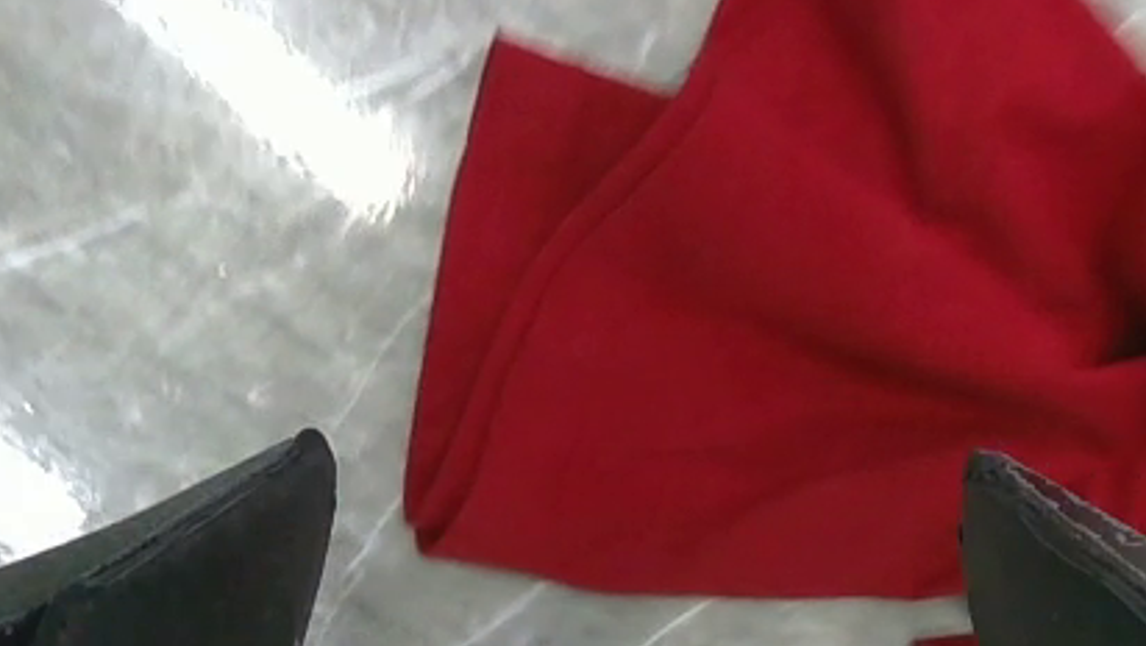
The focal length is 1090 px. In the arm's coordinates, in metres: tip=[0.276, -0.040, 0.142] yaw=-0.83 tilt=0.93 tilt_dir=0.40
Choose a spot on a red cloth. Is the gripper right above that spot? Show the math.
Red cloth: at (749, 299)
Spot straight below the gripper: (449, 401)
Error right in the image ≈ 0.076 m
Error up in the image ≈ 0.025 m
Image right, in the arm's axes = (cos(yaw), sin(yaw)) = (cos(-0.83), sin(-0.83)) = (0.675, -0.738)
Image up, in the arm's axes = (-sin(yaw), cos(yaw)) = (0.738, 0.675)
Move = error right × image right + error up × image up = 0.076 × (0.675, -0.738) + 0.025 × (0.738, 0.675) = (0.070, -0.039) m
Target = tip + move = (0.276, -0.040) + (0.070, -0.039) = (0.346, -0.079) m
Length of the move = √(0.070² + (-0.039)²) = 0.080 m
Lined up (within 0.02 m)? 0.080 ≥ 0.02, so no
